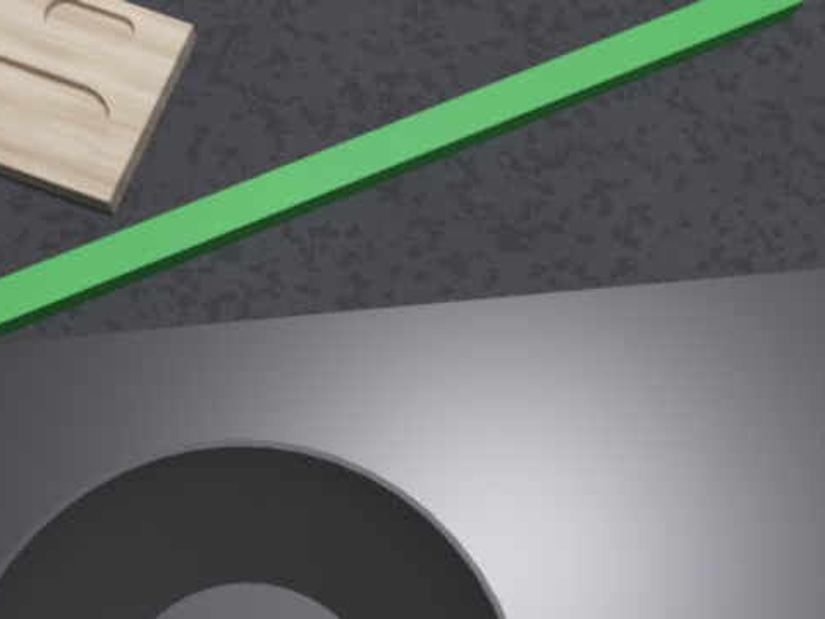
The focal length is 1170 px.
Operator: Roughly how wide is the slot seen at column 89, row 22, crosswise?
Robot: 0.013 m
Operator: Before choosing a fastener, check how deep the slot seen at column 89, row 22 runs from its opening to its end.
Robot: 0.004 m
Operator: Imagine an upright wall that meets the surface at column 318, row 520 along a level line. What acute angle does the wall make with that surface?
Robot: 41°
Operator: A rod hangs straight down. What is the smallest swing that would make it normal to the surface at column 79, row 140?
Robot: 0°
